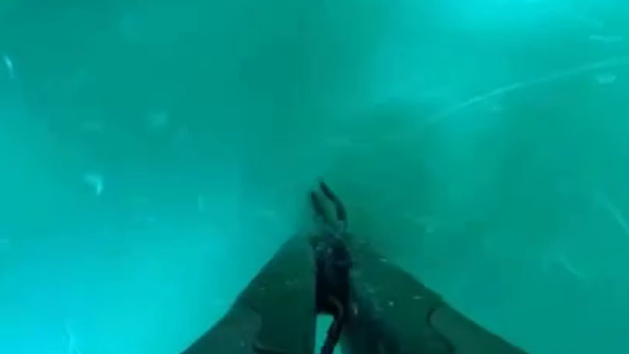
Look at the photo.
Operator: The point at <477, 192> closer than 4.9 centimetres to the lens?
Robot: No
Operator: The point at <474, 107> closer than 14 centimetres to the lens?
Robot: Yes
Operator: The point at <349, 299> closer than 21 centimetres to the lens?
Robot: Yes
